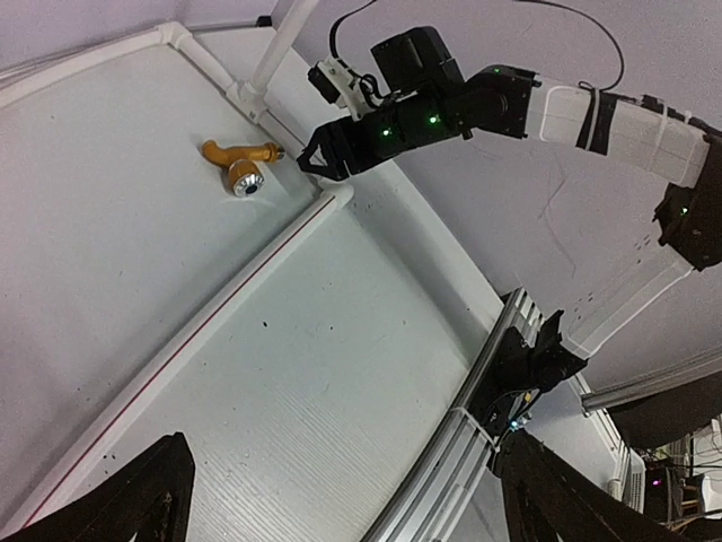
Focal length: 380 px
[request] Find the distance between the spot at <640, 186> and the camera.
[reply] 18.4 in
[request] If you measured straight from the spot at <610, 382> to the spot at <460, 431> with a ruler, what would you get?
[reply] 16.5 in
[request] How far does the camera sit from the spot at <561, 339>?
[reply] 17.2 in
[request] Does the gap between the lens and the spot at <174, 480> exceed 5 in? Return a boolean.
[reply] False
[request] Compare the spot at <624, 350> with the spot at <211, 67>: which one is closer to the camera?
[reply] The spot at <211, 67>
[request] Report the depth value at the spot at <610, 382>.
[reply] 25.2 in
